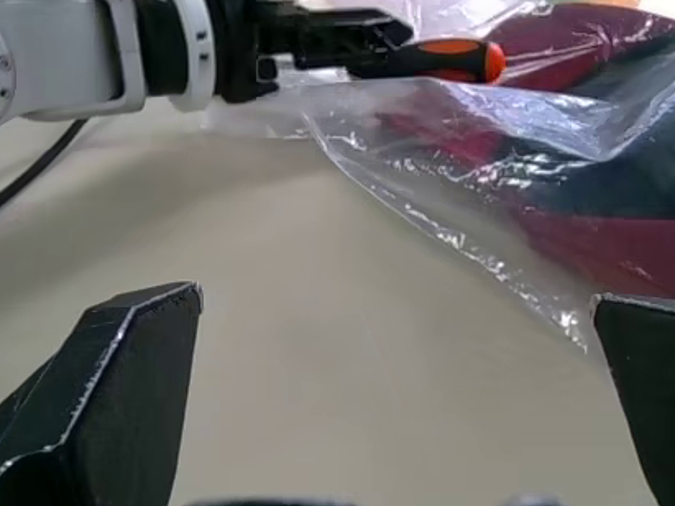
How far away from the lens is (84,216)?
0.33m

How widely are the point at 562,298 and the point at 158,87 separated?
214mm

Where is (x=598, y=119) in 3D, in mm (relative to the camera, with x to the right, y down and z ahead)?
(113, -58, 282)

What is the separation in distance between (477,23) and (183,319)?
392 mm

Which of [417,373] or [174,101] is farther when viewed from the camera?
[174,101]

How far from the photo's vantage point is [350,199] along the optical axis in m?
0.33

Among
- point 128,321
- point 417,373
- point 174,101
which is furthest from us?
point 174,101

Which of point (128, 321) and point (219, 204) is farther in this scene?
point (219, 204)

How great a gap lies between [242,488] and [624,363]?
15.0 centimetres

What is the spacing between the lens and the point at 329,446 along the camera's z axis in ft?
0.72

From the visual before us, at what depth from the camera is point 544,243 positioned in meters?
0.28

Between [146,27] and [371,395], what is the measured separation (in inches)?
7.87

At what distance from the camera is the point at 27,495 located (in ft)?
0.19

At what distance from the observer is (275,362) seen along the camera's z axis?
0.25 metres

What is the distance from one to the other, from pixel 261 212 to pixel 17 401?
26.0cm

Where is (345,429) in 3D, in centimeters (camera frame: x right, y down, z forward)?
(0.3, 6.2, 22.6)

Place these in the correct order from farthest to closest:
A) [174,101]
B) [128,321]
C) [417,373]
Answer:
1. [174,101]
2. [417,373]
3. [128,321]

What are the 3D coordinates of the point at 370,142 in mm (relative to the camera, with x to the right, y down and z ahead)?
(17, -58, 345)

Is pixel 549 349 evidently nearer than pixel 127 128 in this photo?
Yes

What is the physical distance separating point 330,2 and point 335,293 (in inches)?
12.32

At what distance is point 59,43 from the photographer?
11.06 inches

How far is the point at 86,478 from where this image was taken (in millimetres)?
60

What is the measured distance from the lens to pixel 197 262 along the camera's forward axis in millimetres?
297
